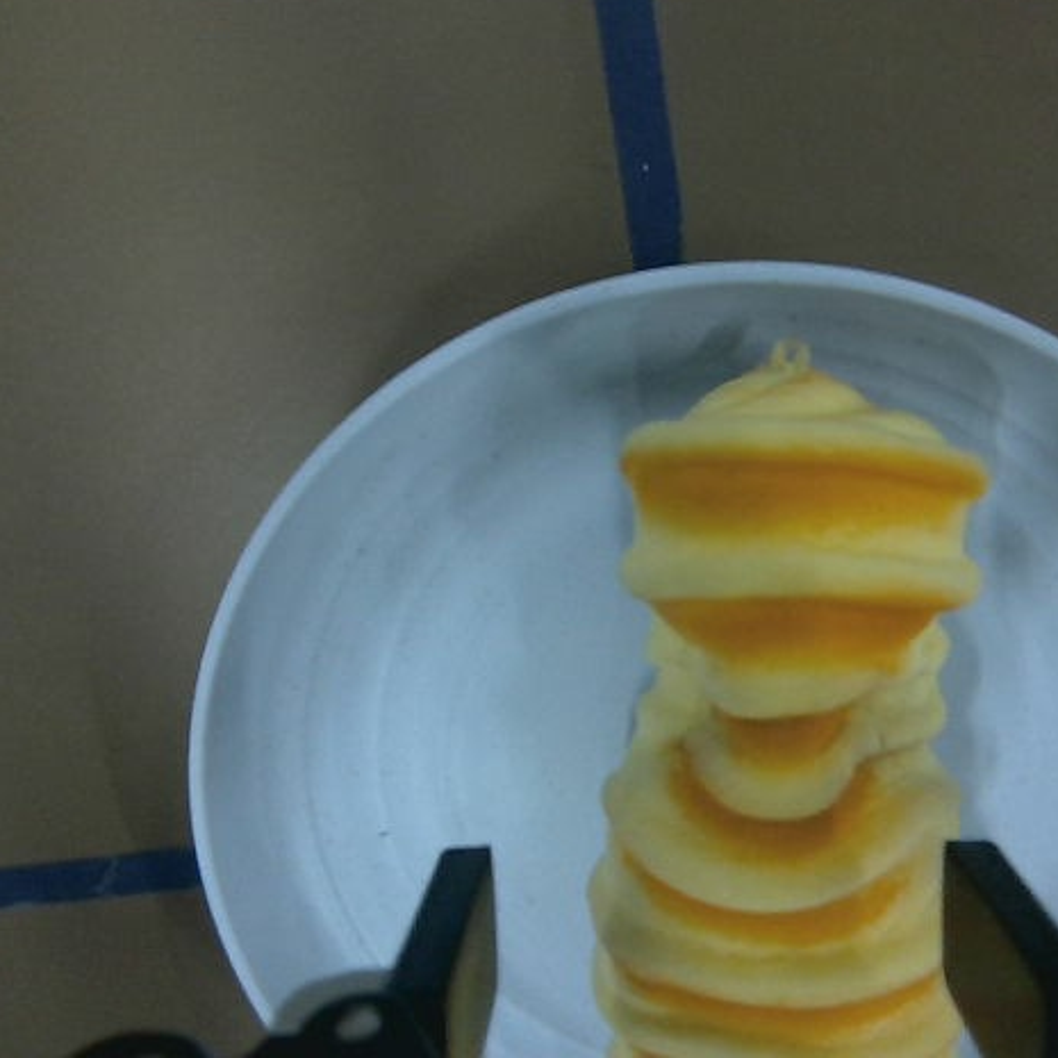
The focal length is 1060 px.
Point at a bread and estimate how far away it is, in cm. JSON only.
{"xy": [806, 649], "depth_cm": 15.6}
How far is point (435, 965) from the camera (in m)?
0.120
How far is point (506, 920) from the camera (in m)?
0.221
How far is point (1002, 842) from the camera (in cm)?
21.1
